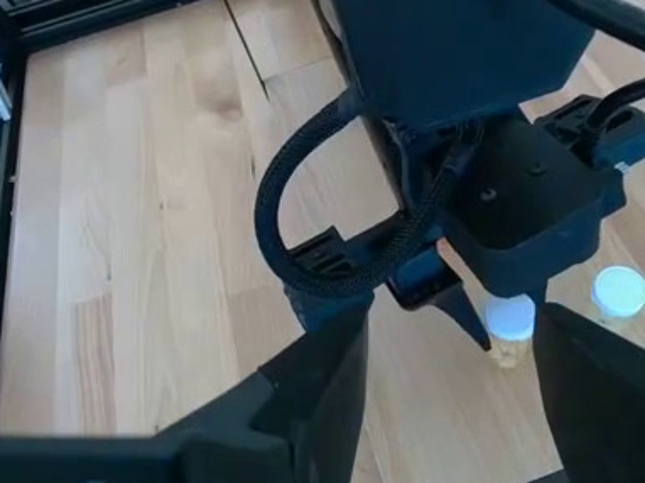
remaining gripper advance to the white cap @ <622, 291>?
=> About 6.3 in, forward only.
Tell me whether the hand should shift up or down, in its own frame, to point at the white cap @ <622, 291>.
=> Shift down.
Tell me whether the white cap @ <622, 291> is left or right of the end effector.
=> Right for the white cap @ <622, 291>.
